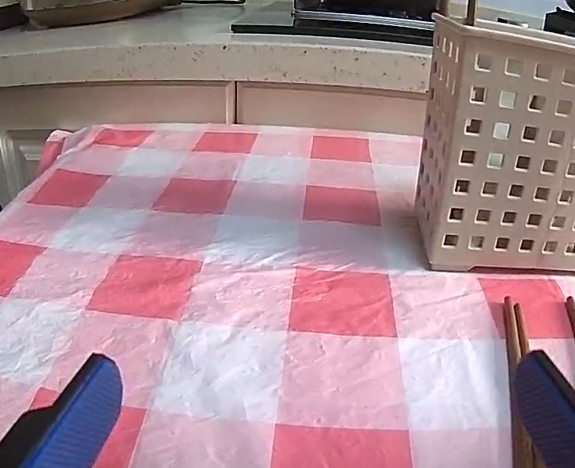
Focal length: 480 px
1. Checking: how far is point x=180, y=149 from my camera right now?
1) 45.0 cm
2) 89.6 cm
1)
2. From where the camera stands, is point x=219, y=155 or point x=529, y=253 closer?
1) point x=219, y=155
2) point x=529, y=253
2)
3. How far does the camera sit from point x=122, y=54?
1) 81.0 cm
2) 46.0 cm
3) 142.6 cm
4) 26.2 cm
2)
